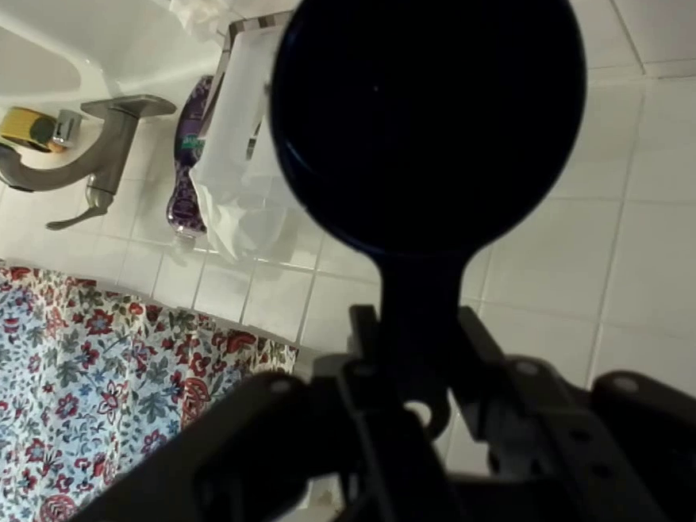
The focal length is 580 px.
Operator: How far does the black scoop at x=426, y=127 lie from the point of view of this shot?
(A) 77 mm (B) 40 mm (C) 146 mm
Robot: (C) 146 mm
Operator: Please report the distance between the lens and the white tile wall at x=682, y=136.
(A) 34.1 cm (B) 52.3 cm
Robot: (B) 52.3 cm
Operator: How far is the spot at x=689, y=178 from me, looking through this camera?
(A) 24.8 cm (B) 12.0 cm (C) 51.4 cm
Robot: (C) 51.4 cm
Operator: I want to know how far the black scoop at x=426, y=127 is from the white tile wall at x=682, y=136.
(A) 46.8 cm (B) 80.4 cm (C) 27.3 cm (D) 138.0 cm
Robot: (A) 46.8 cm
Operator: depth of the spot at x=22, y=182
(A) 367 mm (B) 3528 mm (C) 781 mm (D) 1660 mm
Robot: (C) 781 mm
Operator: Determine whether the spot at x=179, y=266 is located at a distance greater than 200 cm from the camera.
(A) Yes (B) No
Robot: (B) No
